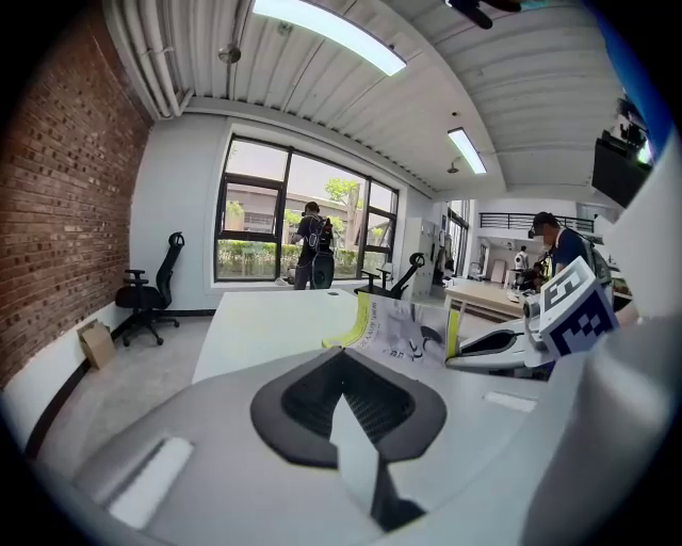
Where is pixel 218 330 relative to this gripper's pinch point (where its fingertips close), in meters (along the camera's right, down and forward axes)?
(-0.323, 0.102, 0.238)

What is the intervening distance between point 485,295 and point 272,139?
3.34 m

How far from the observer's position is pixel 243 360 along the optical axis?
264 mm

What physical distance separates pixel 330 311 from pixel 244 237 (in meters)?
2.17

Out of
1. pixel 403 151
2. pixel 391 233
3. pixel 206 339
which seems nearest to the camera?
pixel 206 339

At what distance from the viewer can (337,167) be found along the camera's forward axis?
2.73 meters

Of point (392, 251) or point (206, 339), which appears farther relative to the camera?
point (392, 251)

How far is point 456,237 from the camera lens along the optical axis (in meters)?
5.05

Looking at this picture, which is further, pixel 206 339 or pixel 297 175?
pixel 297 175

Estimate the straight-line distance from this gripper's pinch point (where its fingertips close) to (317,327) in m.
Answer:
0.36

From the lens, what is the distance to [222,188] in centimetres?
182.0

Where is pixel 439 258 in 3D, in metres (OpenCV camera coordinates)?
(2.776, -0.333, 4.083)

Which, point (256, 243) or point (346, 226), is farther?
point (346, 226)

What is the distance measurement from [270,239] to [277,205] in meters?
0.55

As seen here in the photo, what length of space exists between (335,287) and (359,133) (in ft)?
8.71

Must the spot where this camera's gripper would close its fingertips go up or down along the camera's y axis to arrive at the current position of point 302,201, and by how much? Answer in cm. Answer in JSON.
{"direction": "up", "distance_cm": 122.4}

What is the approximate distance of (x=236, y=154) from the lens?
6.062 feet

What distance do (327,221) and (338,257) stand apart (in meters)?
1.28

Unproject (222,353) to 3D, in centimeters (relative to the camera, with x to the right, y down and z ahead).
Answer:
(-24.4, 17.2, 26.8)

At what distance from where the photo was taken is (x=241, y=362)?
259 mm

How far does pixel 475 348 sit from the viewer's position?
0.16 meters

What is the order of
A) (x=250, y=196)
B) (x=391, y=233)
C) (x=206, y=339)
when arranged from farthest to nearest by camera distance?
(x=391, y=233)
(x=250, y=196)
(x=206, y=339)

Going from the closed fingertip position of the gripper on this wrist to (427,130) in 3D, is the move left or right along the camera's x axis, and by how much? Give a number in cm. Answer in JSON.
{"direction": "right", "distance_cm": 129.7}

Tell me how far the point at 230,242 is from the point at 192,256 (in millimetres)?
591

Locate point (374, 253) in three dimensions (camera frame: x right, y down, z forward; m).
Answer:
(0.794, -0.399, 3.656)

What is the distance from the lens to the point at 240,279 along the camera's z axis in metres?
2.22

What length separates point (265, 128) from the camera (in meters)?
1.73
